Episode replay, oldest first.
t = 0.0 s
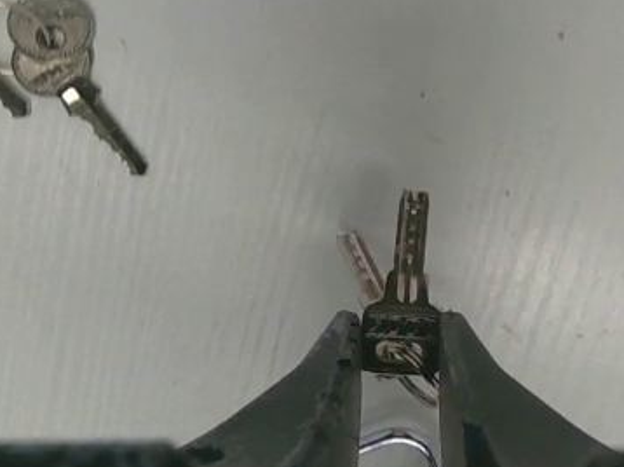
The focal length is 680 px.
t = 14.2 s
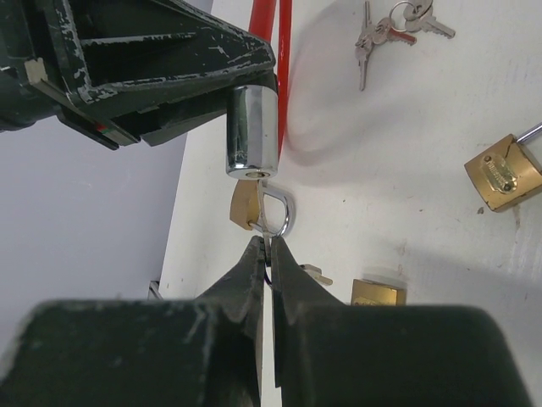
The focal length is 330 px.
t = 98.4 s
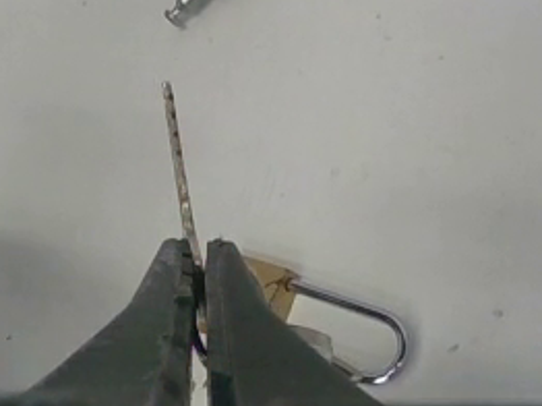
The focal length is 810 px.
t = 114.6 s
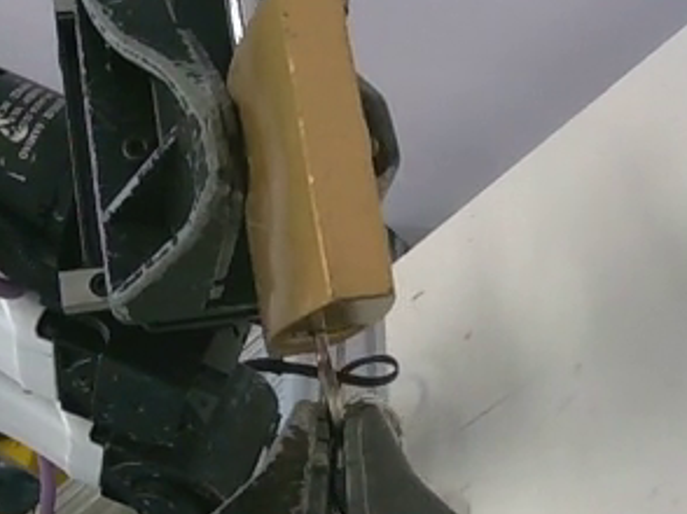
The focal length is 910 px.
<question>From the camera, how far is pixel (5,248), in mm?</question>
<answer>315 mm</answer>
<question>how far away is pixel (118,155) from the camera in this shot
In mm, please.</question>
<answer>216 mm</answer>
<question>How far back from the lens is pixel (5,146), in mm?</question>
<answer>297 mm</answer>
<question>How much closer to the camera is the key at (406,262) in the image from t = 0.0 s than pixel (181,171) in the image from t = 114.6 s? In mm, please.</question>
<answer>28 mm</answer>
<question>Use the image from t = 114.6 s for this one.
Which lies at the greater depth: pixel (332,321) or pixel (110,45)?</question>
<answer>pixel (110,45)</answer>
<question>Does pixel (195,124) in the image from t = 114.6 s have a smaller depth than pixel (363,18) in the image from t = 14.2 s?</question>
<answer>yep</answer>
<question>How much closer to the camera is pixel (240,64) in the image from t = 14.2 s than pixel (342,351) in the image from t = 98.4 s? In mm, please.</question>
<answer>113 mm</answer>
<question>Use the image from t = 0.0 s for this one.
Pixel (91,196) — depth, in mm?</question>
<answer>186 mm</answer>
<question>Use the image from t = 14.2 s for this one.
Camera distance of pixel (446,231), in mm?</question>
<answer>188 mm</answer>
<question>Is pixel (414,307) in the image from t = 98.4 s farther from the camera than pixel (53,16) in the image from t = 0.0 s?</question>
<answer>yep</answer>
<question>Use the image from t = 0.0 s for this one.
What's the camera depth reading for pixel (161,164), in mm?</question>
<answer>183 mm</answer>
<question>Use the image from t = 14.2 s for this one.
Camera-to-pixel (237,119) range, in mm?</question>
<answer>153 mm</answer>
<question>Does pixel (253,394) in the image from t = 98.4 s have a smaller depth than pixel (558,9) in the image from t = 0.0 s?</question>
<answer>yep</answer>
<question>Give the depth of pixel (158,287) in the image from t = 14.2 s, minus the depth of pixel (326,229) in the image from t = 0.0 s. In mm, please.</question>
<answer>539 mm</answer>
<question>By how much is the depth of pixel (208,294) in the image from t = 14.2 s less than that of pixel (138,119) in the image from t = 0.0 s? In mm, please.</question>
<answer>98 mm</answer>
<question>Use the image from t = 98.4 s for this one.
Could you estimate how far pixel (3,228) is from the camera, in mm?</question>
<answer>364 mm</answer>
